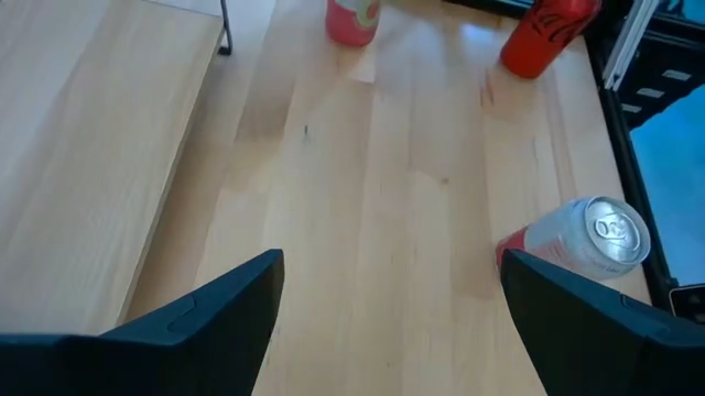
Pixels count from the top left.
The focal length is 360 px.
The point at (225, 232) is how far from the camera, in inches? The camera is 13.0 inches from the point at (225, 232).
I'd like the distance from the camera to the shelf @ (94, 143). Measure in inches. 11.6 inches.
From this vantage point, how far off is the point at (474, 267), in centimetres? Maybe 36.1 centimetres.
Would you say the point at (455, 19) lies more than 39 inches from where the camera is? no
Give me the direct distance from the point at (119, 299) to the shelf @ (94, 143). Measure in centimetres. It comes to 13.6 centimetres.
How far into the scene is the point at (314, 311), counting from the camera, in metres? I'd estimate 0.315 metres.
